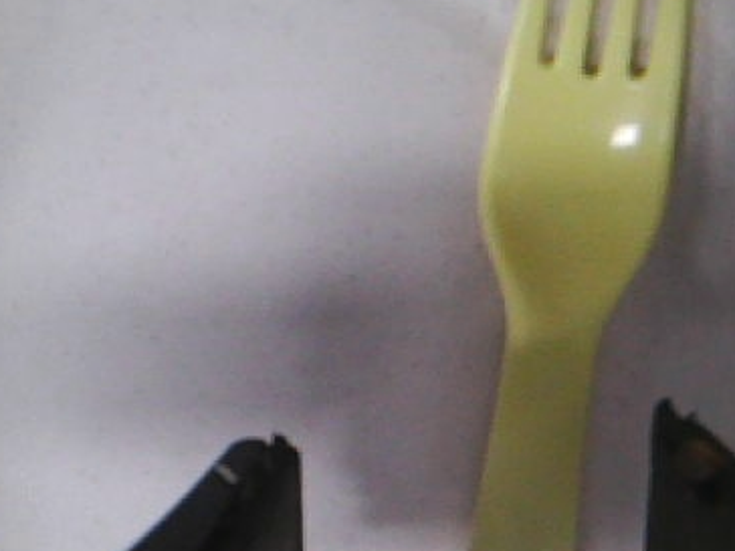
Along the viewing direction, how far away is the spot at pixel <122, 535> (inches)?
about 6.2 in

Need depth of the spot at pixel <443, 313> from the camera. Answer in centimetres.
about 14.4 cm

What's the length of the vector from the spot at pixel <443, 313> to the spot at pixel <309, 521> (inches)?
about 1.5 in

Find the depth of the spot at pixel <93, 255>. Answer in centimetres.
about 15.0 cm

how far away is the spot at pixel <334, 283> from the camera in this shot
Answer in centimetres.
about 14.6 cm

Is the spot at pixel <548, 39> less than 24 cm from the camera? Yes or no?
yes

